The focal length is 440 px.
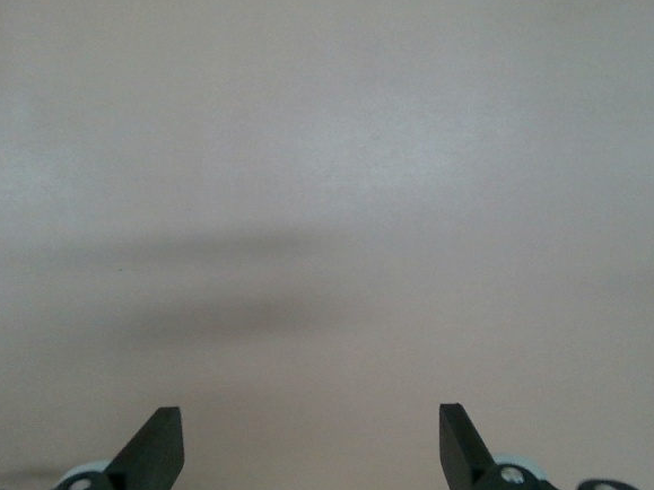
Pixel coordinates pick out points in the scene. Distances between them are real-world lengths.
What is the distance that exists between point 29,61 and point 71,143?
10.3 centimetres

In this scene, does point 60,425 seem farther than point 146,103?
Yes

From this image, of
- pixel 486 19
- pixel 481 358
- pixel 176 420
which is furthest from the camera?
pixel 481 358

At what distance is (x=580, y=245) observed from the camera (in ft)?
1.81

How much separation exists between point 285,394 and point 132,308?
8.85 inches

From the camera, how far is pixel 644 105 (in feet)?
1.73

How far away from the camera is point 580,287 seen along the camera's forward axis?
55.8 cm

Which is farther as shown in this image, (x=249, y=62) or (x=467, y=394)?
(x=467, y=394)

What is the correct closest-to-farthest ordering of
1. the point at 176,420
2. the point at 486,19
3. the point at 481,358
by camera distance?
the point at 176,420
the point at 486,19
the point at 481,358

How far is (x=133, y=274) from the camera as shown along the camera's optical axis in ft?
1.82

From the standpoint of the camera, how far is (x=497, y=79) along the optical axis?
525 mm

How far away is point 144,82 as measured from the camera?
0.53 meters

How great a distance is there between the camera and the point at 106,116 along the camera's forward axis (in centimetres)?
53.2

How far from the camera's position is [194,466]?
1.927 feet

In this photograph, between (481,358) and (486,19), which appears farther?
(481,358)

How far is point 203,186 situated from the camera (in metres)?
0.54

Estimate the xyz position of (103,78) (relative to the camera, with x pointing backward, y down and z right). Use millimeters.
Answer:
(-526, -198, -265)

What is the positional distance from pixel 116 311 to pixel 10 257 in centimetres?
14.4

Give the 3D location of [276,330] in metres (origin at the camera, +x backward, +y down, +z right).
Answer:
(-0.565, 0.110, -0.065)

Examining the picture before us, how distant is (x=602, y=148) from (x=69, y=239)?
0.68 m

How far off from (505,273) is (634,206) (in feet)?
0.61

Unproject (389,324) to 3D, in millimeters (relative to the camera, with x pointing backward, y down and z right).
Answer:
(-564, 104, 81)

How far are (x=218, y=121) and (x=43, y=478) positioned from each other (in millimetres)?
525
